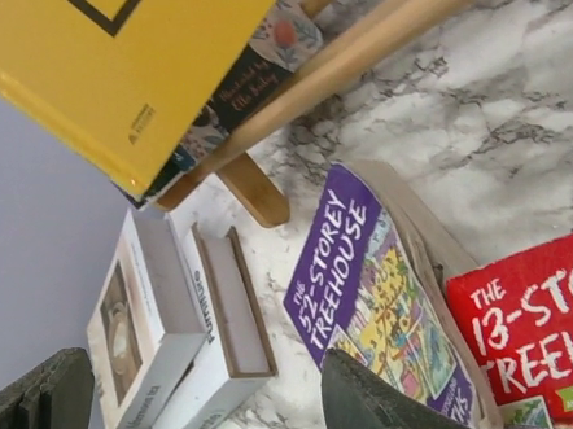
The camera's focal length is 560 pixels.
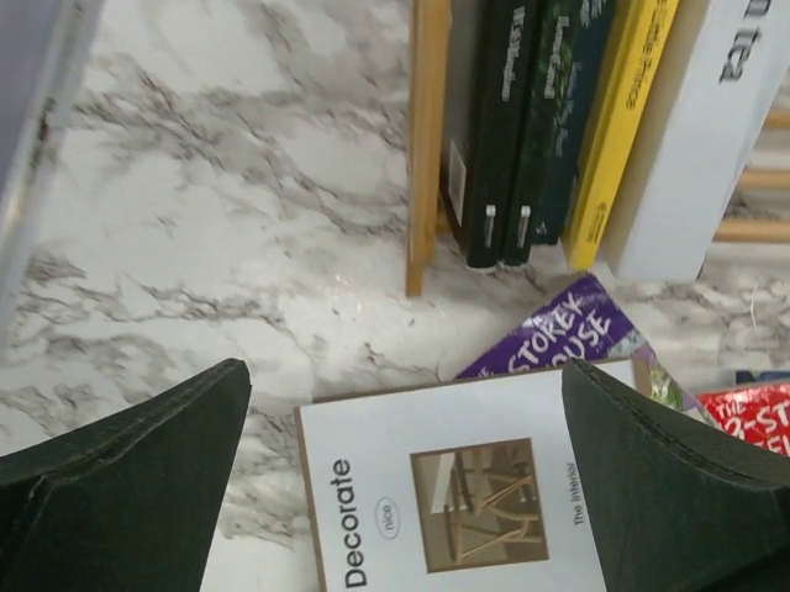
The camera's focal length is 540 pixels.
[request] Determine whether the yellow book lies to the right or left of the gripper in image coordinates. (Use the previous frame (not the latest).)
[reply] left
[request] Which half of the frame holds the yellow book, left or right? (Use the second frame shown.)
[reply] right
